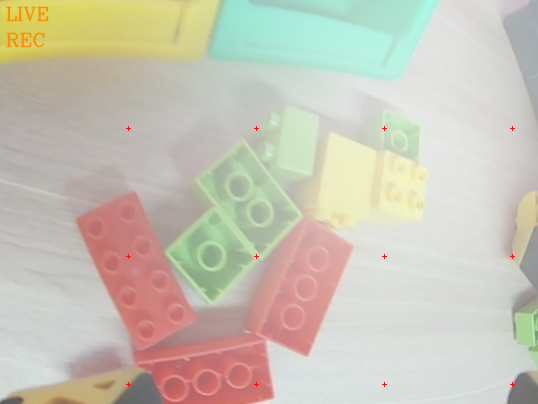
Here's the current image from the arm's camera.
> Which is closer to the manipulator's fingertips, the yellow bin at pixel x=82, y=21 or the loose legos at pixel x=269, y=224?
loose legos
